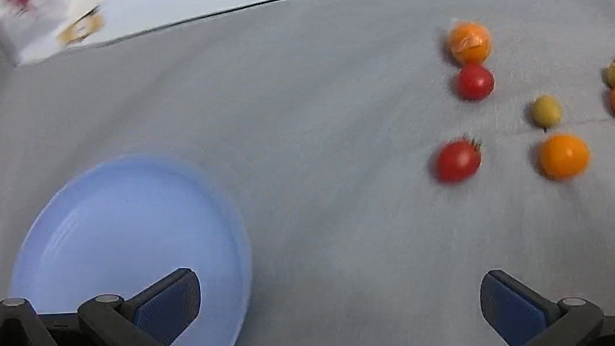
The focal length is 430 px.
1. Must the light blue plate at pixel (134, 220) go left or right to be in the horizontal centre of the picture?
Right.
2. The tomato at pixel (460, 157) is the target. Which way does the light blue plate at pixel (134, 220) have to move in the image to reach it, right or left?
Right.
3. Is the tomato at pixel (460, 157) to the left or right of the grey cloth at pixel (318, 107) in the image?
Right.
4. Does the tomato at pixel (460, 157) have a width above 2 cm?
Yes.
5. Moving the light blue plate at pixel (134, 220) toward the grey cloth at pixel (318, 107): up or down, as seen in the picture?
Up.
